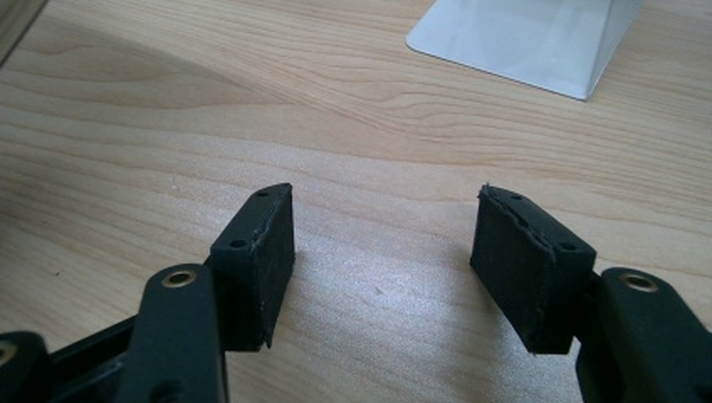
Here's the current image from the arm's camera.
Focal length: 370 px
the point at column 585, row 104 ↔ the point at column 368, row 311 distance (centimetres): 12.4
the point at column 672, row 279 ↔ the point at column 481, row 17 distance (centimetres): 14.5
the point at column 316, row 96 ↔ the point at column 301, row 334 distance (centimetres): 9.5
depth to the point at column 585, row 104 (centimetres): 14.8
the point at column 316, row 96 depth (centimetres): 14.9
depth excess of the point at column 481, row 17 over the point at column 672, row 279 (centimetres): 8.2
